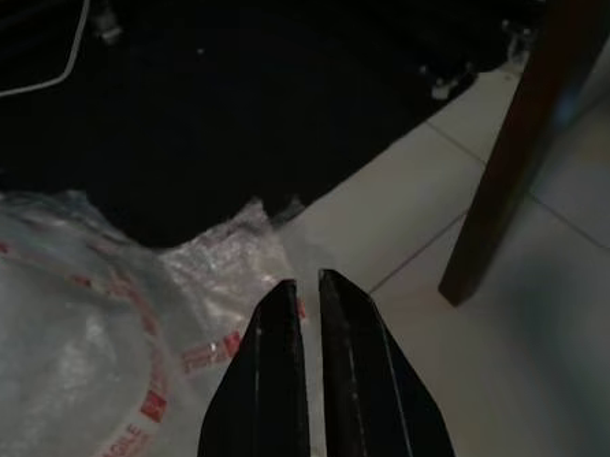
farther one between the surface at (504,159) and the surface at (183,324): the surface at (183,324)
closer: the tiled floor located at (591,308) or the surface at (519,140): the surface at (519,140)
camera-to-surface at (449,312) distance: 86.9 cm
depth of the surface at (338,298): 9.5 cm
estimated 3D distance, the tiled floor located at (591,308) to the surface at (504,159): 40.3 cm
